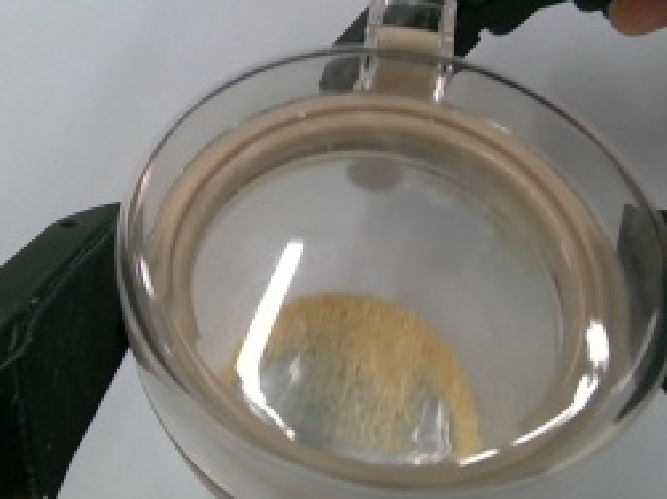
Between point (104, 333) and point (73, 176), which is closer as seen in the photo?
point (104, 333)

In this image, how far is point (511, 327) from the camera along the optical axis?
0.093 m

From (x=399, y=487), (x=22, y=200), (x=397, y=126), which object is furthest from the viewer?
(x=22, y=200)

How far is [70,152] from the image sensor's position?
0.215 m

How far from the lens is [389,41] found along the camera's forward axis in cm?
9.2

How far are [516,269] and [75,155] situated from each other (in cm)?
18.1

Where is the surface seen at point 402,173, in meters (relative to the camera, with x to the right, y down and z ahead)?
(0.011, -0.013, 0.096)

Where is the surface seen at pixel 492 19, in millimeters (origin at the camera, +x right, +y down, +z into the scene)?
(38, -55, 137)

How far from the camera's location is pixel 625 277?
8.4 centimetres

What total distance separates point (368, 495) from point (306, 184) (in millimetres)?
49

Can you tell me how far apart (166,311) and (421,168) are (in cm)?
4.6

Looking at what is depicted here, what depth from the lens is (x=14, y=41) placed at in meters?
0.246

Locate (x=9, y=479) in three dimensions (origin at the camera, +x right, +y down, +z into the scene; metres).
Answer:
(-0.039, 0.028, 0.069)

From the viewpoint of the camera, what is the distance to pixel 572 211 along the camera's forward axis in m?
0.088

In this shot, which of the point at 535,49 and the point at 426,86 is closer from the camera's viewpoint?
the point at 426,86

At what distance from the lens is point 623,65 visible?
25.2 centimetres

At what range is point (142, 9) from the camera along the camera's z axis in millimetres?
259

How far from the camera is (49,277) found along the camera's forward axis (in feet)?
0.237

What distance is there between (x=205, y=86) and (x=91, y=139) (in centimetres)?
5.1

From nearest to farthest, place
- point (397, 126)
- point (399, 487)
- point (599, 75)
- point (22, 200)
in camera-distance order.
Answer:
point (399, 487)
point (397, 126)
point (22, 200)
point (599, 75)

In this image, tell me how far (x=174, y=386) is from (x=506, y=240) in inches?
2.18

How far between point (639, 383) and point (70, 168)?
7.81 inches
